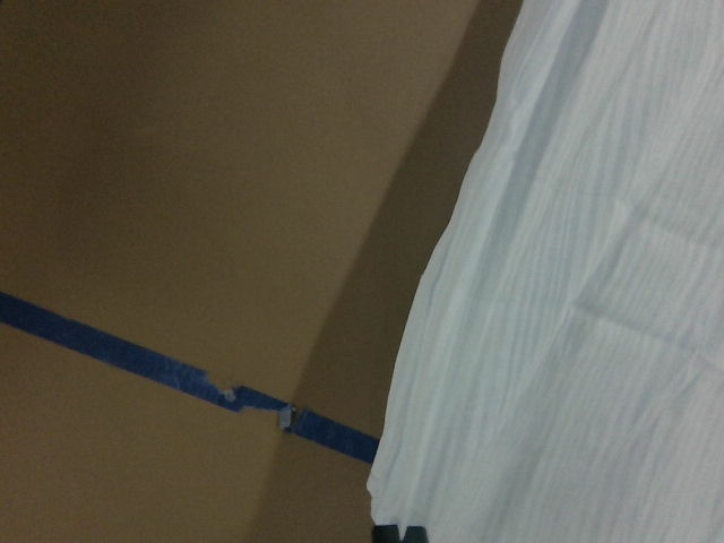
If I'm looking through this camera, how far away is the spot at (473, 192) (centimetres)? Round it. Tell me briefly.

It's about 19 cm away.

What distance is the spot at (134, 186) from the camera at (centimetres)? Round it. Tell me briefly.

Roughly 19 cm from the viewpoint.

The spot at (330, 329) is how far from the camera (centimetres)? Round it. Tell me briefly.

The depth is 20 cm.

